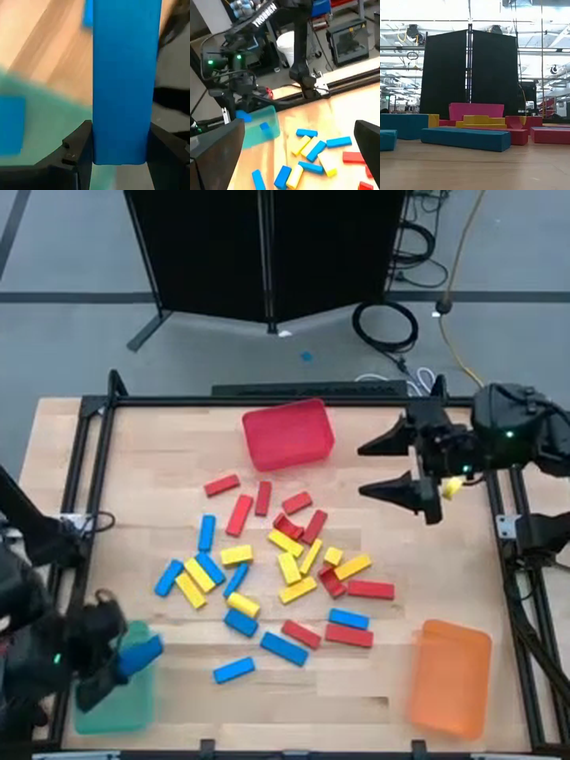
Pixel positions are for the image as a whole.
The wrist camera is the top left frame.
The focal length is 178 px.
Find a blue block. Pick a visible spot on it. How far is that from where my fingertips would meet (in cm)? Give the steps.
Where the fingertips would meet: pixel (117, 130), depth: about 11.0 cm
Blue block: pixel (126, 76), depth: about 8.5 cm
Ahead = object depth - fingertip depth = 8.5 - 11.0 = -2.5 cm
Right of the fingertips: about 0.2 cm
Down from the fingertips: about -3.0 cm
Distance = sqrt(ahead^2 + right^2 + down^2) = sqrt((-2.5)^2 + 0.2^2 + (-3.0)^2) = 3.9 cm
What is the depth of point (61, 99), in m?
0.248
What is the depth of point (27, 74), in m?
0.223
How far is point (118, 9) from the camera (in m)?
0.077
